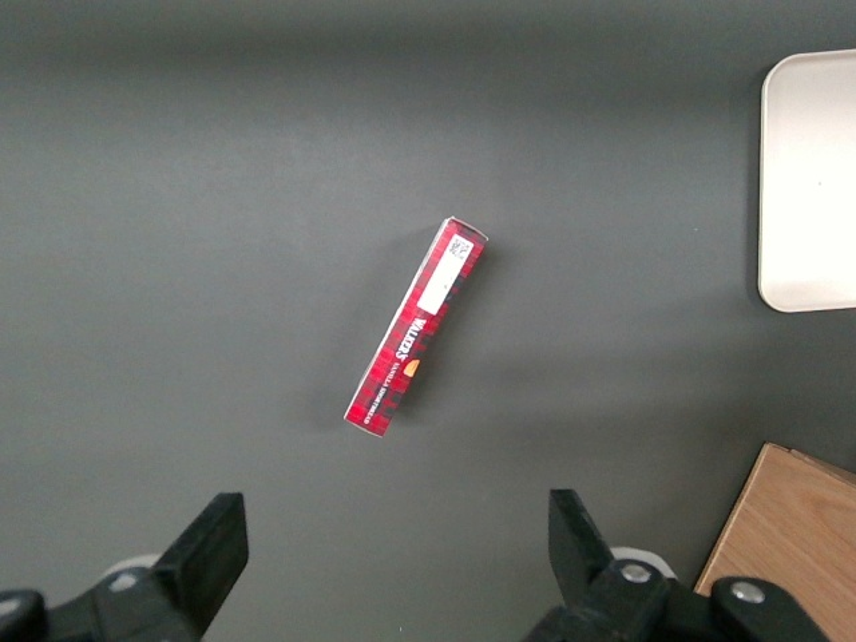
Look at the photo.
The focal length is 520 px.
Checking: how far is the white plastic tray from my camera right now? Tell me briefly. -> 54.7 cm.
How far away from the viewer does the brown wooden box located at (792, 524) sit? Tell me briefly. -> It's roughly 52.4 cm from the lens.
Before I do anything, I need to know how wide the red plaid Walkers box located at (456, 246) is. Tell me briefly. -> That'd be about 4.0 cm.
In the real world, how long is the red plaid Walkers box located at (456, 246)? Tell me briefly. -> I make the red plaid Walkers box located at (456, 246) about 21.5 cm.
